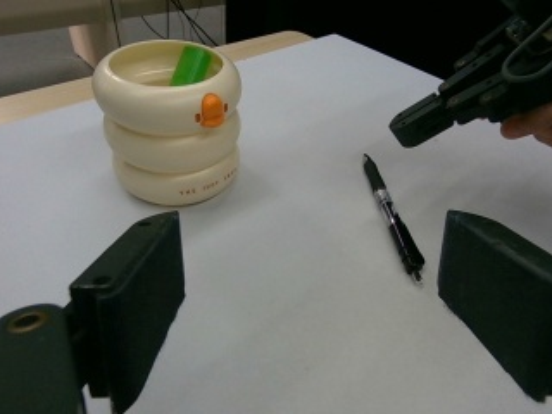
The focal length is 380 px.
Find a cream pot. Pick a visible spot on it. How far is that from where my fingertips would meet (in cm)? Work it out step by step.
Where the fingertips would meet: at (314, 232), depth ≈ 11.4 cm
Cream pot: at (168, 121), depth ≈ 23.8 cm
Ahead = object depth − fingertip depth = 23.8 − 11.4 = 12.4 cm
Right of the fingertips ≈ -8.2 cm
Down from the fingertips ≈ -6.2 cm
Straight-line distance = √(ahead² + right² + down²) = √(12.4² + (-8.2)² + (-6.2)²) = 16.1 cm
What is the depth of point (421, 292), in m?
0.260
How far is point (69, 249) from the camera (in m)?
0.257
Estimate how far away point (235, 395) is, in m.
0.199
